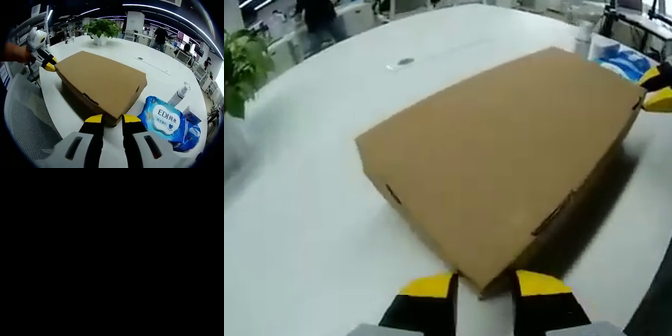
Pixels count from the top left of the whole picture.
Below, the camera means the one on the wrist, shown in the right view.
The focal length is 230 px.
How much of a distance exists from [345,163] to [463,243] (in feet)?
0.817

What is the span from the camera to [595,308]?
141 millimetres

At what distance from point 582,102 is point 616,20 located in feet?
2.932

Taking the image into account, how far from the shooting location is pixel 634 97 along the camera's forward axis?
18.2 cm

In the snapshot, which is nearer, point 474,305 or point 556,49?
point 474,305

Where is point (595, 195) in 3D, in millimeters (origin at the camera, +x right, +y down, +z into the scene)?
(163, 32, 215)

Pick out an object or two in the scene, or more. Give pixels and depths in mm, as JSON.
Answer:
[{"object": "closed brown shoe box", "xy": [504, 158], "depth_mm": 145}, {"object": "large white table", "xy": [294, 228], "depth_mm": 243}]

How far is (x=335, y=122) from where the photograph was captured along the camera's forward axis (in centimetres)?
37.8

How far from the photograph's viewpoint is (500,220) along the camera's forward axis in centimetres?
11.8

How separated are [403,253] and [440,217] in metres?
0.109

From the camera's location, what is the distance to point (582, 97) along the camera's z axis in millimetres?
184

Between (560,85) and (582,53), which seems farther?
(582,53)

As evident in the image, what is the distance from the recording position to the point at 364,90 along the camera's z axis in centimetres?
44.0

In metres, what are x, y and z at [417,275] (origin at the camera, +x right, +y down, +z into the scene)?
(-0.031, 0.098, 0.192)

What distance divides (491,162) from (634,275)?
7.31 inches

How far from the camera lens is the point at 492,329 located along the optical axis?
5.96 inches

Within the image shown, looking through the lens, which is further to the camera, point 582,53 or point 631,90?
point 582,53

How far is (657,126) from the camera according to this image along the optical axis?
0.272 metres
